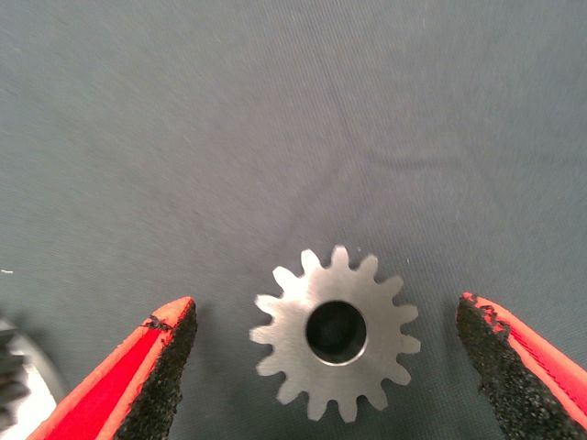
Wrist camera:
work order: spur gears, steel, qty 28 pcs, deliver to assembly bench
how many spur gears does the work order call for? 28 pcs
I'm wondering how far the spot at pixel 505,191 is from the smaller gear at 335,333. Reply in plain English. 76 mm or so.
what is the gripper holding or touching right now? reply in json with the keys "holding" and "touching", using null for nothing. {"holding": null, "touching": null}
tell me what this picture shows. a small silver metal gear with a round hole in its middle sits on a grey surface between two open gripper fingers, with a blurry shiny object at the lower left edge.
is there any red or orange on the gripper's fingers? yes, both fingers have bright red-orange on them.
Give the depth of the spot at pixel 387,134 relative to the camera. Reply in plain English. 123 mm, roughly.
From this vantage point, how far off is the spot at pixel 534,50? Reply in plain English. That's 127 mm.
